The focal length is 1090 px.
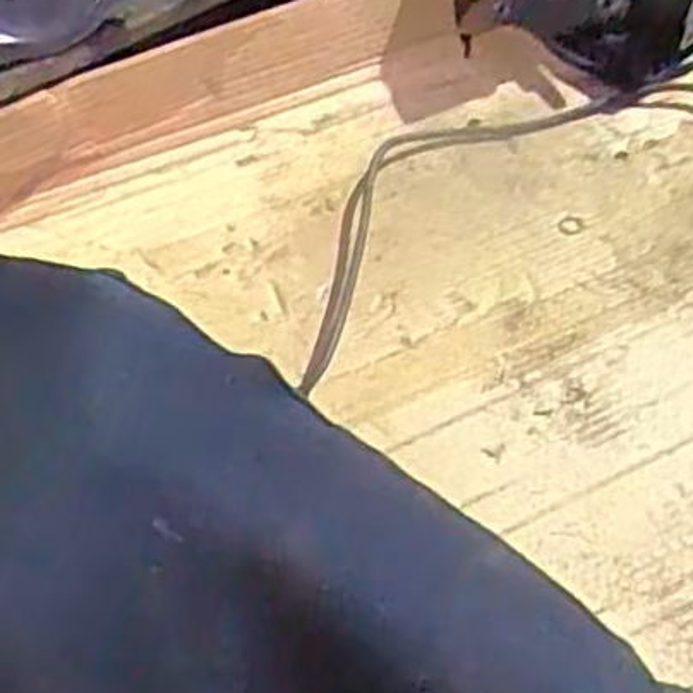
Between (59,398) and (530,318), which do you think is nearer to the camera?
(59,398)

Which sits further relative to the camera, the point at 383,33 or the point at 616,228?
the point at 383,33

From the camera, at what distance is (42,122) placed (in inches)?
29.84

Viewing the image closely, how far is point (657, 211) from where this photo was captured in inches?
29.89

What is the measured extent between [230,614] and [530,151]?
2.062 ft

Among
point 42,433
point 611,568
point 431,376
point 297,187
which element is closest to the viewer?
point 42,433

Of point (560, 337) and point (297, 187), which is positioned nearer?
point (560, 337)

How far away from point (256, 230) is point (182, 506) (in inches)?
22.86

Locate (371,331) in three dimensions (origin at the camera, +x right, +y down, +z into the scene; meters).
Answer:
(0.016, -0.010, 0.725)

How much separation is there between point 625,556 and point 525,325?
0.542ft

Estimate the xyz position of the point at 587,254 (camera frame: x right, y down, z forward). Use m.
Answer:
(0.164, -0.063, 0.749)

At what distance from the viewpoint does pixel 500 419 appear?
675 mm

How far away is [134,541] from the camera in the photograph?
223mm

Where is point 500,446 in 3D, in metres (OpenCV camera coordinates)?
(0.092, 0.060, 0.667)

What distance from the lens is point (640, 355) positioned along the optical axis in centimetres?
69.2

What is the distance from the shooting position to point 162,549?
22.5 cm

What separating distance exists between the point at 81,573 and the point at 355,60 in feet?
2.228

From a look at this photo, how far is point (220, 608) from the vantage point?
23.4cm

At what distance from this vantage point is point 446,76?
2.815ft

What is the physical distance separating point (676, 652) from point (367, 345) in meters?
0.258

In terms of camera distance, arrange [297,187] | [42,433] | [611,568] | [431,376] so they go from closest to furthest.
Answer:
[42,433]
[611,568]
[431,376]
[297,187]

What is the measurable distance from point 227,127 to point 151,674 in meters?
0.640

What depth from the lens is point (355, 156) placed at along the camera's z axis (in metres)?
0.809
